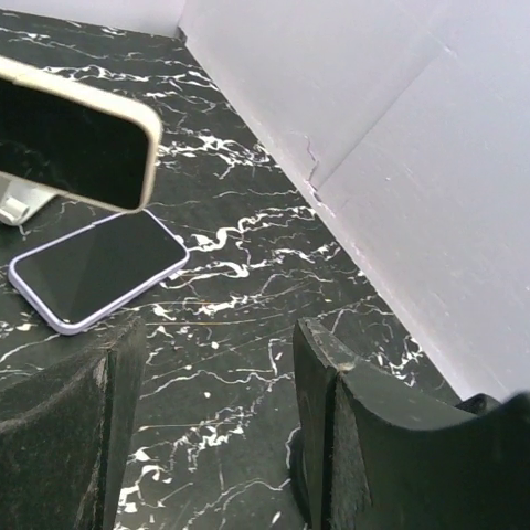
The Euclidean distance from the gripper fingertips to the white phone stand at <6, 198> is 306 millimetres.
